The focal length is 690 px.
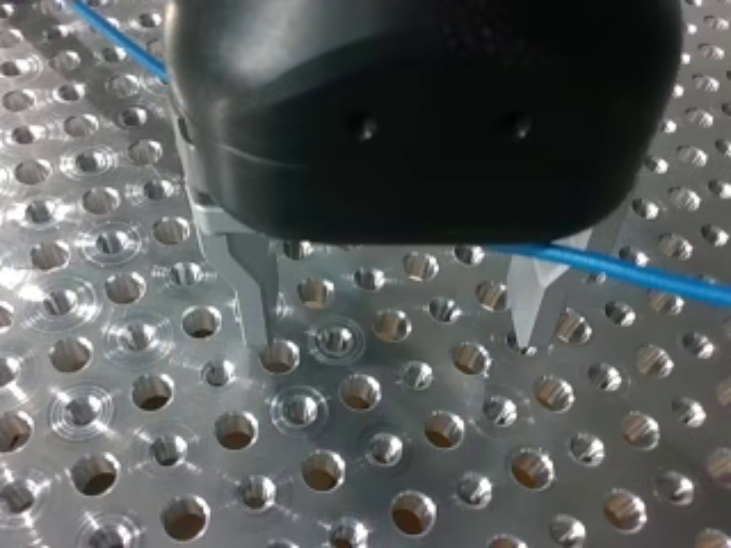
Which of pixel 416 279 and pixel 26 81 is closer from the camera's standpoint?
pixel 416 279

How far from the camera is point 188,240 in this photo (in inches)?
6.85

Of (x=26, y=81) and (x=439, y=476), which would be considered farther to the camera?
(x=26, y=81)

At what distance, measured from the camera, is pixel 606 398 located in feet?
0.532

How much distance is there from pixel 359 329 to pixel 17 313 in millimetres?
78

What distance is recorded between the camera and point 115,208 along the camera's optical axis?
0.177 m

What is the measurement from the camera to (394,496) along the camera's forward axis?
0.465 ft

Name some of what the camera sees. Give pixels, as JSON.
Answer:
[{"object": "cable", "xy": [677, 279]}]

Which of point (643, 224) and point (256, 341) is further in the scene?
point (643, 224)

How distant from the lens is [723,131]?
8.89 inches

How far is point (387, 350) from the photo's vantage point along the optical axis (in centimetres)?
16.2

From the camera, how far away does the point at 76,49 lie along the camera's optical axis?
211mm

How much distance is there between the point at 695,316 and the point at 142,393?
0.450 feet

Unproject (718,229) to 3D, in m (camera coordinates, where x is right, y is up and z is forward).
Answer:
(0.099, 0.012, 0.199)

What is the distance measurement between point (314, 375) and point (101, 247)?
62 millimetres

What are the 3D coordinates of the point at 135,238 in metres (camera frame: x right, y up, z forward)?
(-0.057, 0.009, 0.172)

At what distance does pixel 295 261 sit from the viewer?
0.573 feet

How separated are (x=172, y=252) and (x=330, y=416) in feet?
0.190
